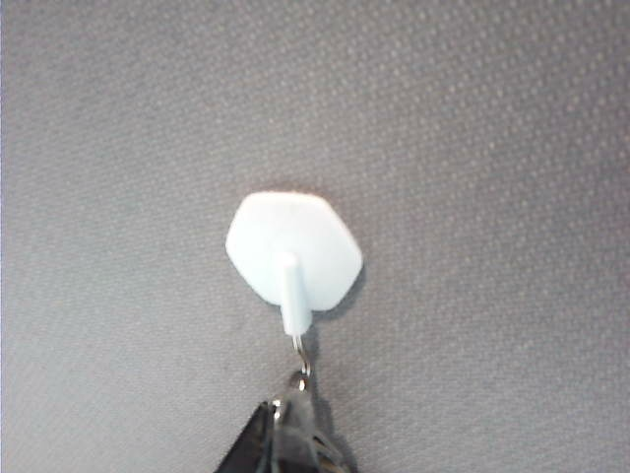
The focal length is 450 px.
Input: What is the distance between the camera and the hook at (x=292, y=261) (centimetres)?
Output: I'd estimate 10.4 cm.
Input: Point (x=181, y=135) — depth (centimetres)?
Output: I'd say 10.1 cm.
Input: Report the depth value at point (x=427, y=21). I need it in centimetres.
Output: It's roughly 7.5 cm from the lens.
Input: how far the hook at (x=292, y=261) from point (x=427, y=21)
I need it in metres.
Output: Approximately 0.057 m.
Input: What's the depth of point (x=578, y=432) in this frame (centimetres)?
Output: Roughly 10.9 cm.
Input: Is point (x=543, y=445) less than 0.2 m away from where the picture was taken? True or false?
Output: true
